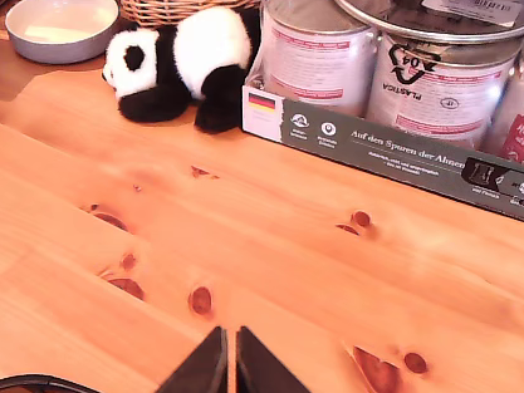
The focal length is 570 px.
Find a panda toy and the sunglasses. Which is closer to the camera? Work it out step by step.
Panda toy: at (182, 58), depth ~ 54.1 cm
Sunglasses: at (38, 381), depth ~ 36.6 cm
Depths: 36.6 < 54.1
Answer: sunglasses
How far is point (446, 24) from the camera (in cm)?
43.5
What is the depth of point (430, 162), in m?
0.462
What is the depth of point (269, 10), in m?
0.462
